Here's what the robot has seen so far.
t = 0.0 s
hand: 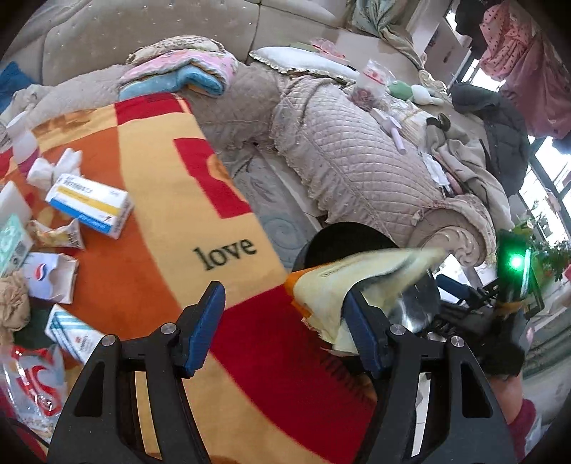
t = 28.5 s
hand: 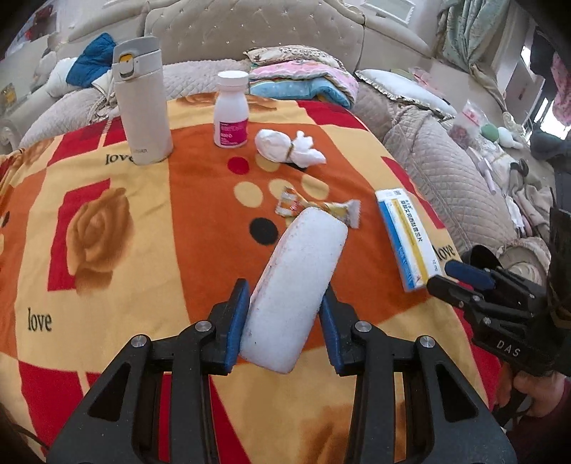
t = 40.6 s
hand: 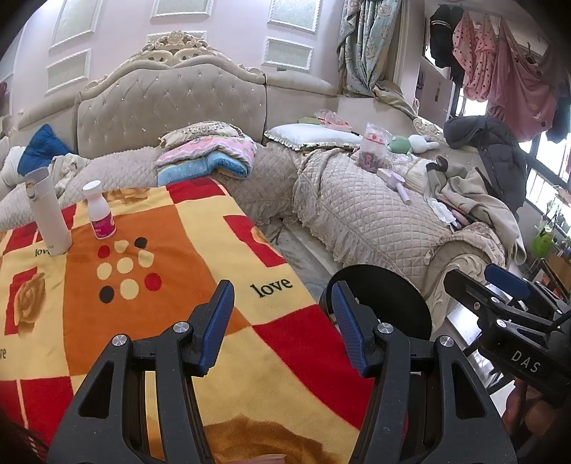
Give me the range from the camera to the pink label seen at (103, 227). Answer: Close to 31.1 centimetres.
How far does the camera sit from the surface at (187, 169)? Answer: The surface at (187, 169) sits about 90.3 centimetres away.
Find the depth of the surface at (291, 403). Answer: That's 16.6 centimetres.
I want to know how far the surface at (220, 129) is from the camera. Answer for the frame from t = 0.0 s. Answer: It's roughly 92.6 centimetres from the lens.
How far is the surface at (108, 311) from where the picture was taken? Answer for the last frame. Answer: Maybe 21.3 centimetres.
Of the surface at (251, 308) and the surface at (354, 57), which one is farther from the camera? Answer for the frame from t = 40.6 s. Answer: The surface at (354, 57) is deeper.
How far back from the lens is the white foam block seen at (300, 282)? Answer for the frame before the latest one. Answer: About 10.1 centimetres from the camera.
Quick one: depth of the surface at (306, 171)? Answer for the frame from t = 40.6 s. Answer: Estimated at 119.0 centimetres.
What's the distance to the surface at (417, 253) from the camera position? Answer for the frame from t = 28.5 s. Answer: That's 19.1 centimetres.
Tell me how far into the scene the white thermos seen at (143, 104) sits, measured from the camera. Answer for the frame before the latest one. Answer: I'd estimate 18.4 centimetres.
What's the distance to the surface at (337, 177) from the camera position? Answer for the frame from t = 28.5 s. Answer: The surface at (337, 177) sits about 28.0 centimetres away.
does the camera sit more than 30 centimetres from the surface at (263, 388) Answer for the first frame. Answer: Nope
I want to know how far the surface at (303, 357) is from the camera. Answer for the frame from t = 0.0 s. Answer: The depth is 16.5 centimetres.
